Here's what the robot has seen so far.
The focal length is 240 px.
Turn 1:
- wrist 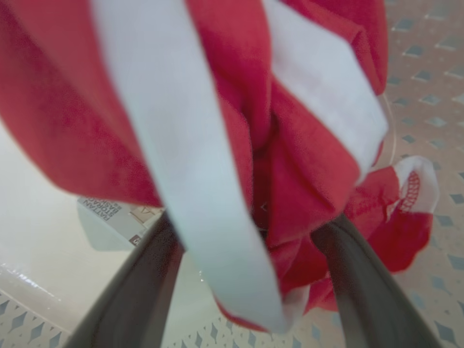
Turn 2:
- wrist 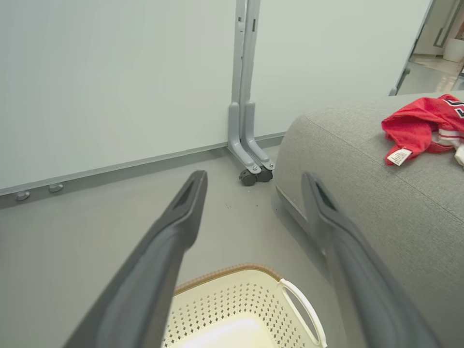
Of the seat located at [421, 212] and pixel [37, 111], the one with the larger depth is pixel [37, 111].
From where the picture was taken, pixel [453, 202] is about 32.0cm away.
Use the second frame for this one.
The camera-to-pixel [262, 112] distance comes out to 91.1cm.
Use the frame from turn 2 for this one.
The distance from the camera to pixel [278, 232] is 67.5cm.
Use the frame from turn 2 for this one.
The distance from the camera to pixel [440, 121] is 35.8cm.
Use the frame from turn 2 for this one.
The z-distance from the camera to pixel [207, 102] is 78.3cm.
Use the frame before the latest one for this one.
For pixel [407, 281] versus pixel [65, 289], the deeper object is pixel [65, 289].
